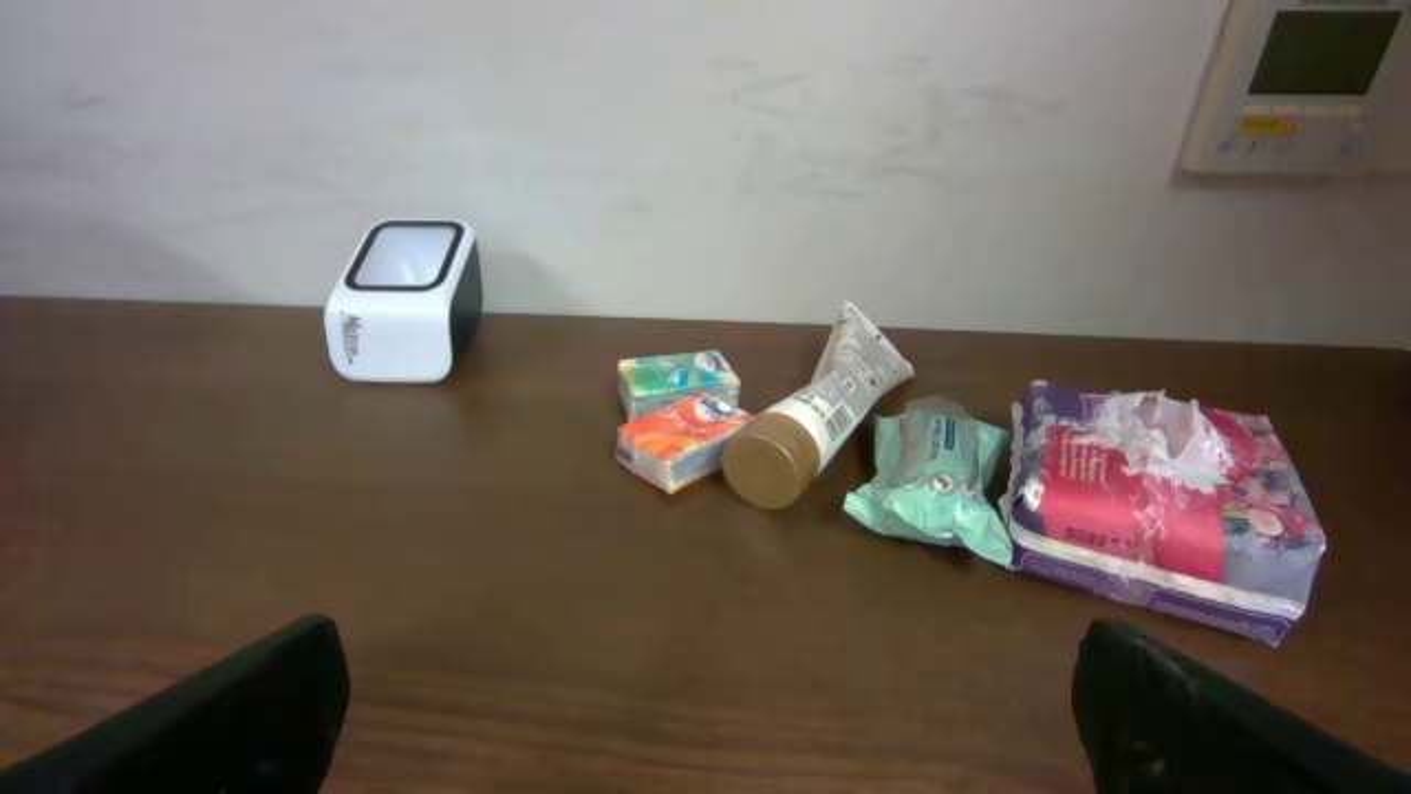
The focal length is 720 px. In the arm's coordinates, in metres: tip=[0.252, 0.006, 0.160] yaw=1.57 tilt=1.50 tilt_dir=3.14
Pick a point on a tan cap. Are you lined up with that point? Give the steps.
Tan cap: pixel (772, 451)
Where the gripper would land if lowered vertically: below the image
Gap right in the image ≈ 0.039 m
Gap up in the image ≈ 0.258 m
Image right, in the arm's axes = (cos(yaw), sin(yaw)) = (cos(1.57), sin(1.57)) = (0.001, 1.000)
Image up, in the arm's axes = (-sin(yaw), cos(yaw)) = (-1.000, 0.001)
Move = gap right × image right + gap up × image up = 0.039 × (0.001, 1.000) + 0.258 × (-1.000, 0.001) = (-0.258, 0.039) m
New position = tip + move = (0.252, 0.006) + (-0.258, 0.039) = (-0.006, 0.045) m
Length of the move = √((-0.258)² + 0.039²) = 0.261 m
Lined up (within 0.02 m)? 0.261 ≥ 0.02, so no
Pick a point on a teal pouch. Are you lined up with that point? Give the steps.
Teal pouch: pixel (918, 503)
Where the gripper would land if lowered vertically: below the image
Gap right in the image ≈ 0.107 m
Gap up in the image ≈ 0.216 m
Image right, in the arm's axes = (cos(yaw), sin(yaw)) = (cos(1.57), sin(1.57)) = (0.001, 1.000)
Image up, in the arm's axes = (-sin(yaw), cos(yaw)) = (-1.000, 0.001)
Move = gap right × image right + gap up × image up = 0.107 × (0.001, 1.000) + 0.216 × (-1.000, 0.001) = (-0.216, 0.107) m
New position = tip + move = (0.252, 0.006) + (-0.216, 0.107) = (0.036, 0.113) m
Length of the move = √((-0.216)² + 0.107²) = 0.241 m
Lined up (within 0.02 m)? 0.241 ≥ 0.02, so no
